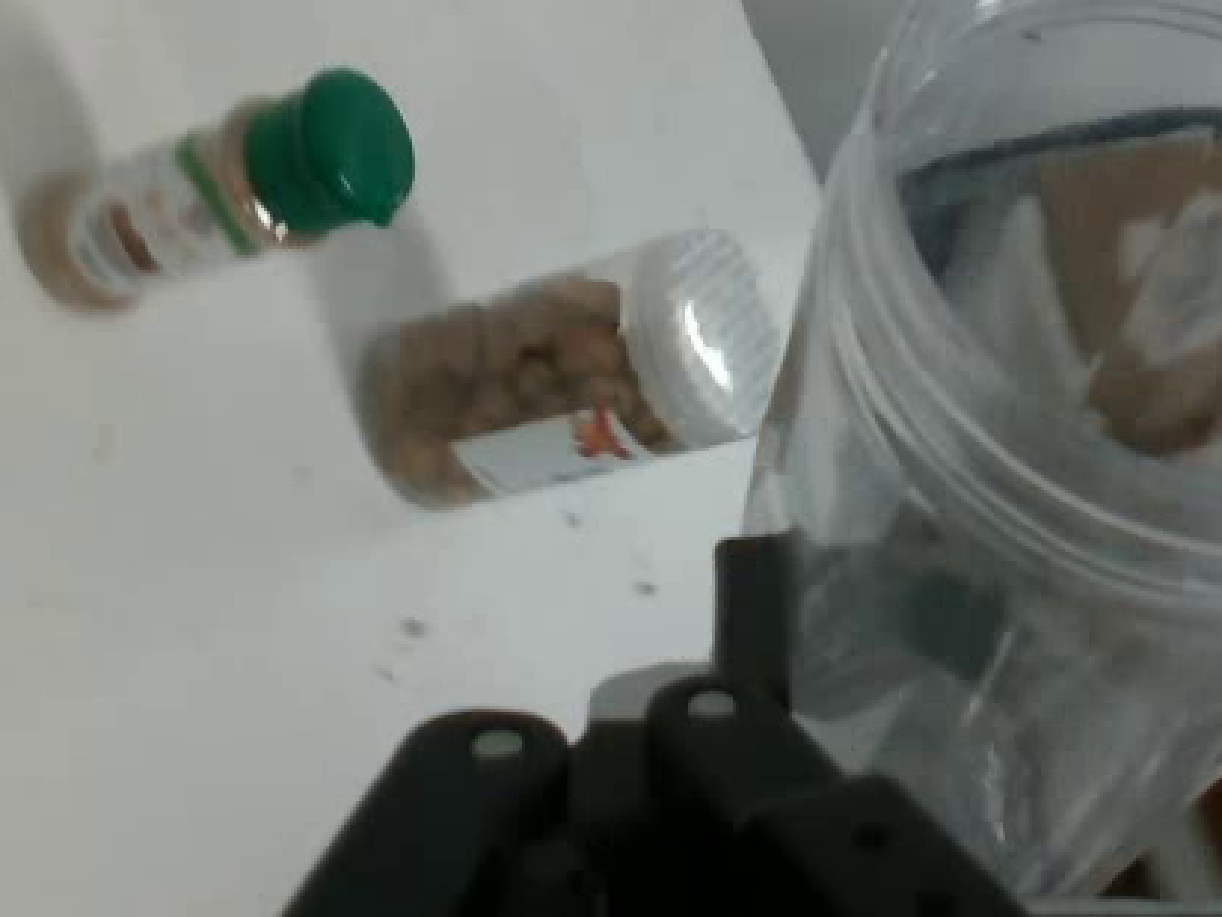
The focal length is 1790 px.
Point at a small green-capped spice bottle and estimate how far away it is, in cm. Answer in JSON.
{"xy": [292, 167], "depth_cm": 41.8}
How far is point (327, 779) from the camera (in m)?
0.509
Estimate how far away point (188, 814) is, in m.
0.465
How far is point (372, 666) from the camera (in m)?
0.534
